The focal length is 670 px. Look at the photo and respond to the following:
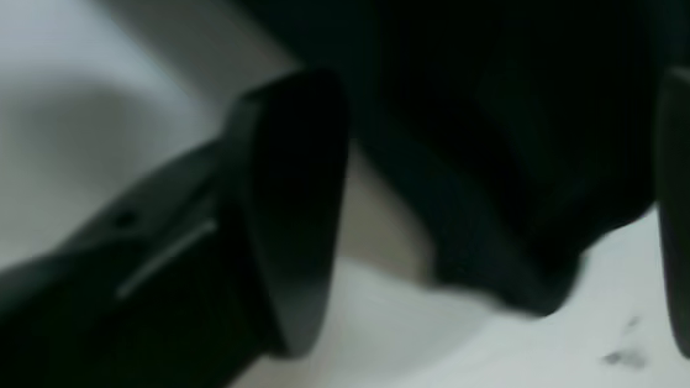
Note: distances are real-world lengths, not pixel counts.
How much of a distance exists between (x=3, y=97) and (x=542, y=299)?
15.4 cm

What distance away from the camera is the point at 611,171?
171 mm

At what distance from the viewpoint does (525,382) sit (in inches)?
7.90

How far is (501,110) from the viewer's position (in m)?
0.174

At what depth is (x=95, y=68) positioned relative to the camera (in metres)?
0.197

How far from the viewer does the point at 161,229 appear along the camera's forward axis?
8.6cm

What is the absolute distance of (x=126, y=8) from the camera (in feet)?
0.632

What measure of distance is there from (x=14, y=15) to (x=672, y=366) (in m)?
0.212

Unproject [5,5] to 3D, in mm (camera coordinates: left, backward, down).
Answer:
(84, -198, -49)

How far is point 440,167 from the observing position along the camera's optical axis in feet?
0.578

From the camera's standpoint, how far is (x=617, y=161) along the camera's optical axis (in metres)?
0.171

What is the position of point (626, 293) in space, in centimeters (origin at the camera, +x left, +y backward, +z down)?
(-8.7, -19.7, 3.2)

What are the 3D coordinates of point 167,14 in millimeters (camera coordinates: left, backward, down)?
(44, -188, -47)

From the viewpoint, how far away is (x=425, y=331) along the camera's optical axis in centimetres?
20.0
